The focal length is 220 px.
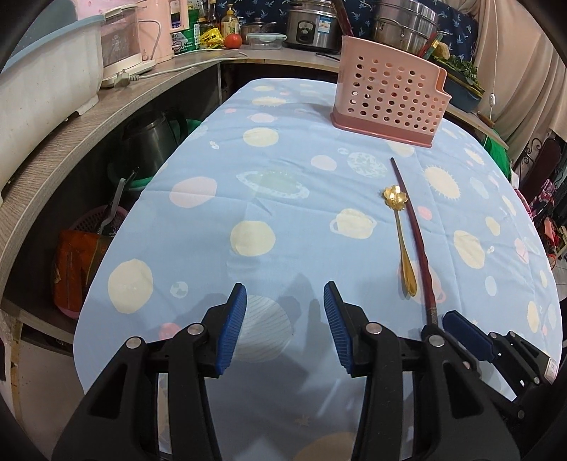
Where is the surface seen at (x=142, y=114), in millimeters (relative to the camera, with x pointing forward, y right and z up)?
(406, -356, 292)

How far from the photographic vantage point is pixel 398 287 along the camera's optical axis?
15.0cm

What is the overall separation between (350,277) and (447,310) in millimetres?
96

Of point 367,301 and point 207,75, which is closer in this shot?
point 367,301

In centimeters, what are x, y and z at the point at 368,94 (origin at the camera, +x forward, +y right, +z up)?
(24.7, 11.9, 19.0)

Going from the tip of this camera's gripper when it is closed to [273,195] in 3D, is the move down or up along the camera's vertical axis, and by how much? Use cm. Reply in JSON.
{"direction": "up", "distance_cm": 6.7}

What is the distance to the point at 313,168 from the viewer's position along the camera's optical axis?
226 millimetres

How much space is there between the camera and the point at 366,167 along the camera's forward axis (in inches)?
9.31

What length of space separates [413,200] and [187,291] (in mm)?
236

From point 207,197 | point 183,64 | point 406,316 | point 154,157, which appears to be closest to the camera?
point 406,316

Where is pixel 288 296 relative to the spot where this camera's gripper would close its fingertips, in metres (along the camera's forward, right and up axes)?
(0.013, 0.003, -0.010)

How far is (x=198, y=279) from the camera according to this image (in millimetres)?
146

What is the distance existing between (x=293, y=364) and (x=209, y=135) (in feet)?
0.90

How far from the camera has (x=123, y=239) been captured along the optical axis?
0.523 ft

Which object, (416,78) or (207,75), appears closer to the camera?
(416,78)

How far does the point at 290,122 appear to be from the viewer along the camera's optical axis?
0.29m

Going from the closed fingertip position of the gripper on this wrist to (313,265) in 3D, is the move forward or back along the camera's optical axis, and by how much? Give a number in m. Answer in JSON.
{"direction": "forward", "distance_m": 0.028}

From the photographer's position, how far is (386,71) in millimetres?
209

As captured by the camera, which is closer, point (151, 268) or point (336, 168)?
point (151, 268)

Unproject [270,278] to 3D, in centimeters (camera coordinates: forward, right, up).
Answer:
(15.1, -0.9, -3.4)

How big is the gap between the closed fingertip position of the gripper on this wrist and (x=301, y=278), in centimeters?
2.5

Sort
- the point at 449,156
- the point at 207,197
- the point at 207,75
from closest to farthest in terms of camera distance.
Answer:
the point at 207,197
the point at 449,156
the point at 207,75

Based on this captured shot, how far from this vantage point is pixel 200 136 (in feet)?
0.85

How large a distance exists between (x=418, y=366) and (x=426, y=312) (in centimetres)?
9.8

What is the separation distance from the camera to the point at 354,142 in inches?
10.66

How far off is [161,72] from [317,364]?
498 millimetres

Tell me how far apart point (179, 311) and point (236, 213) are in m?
0.09
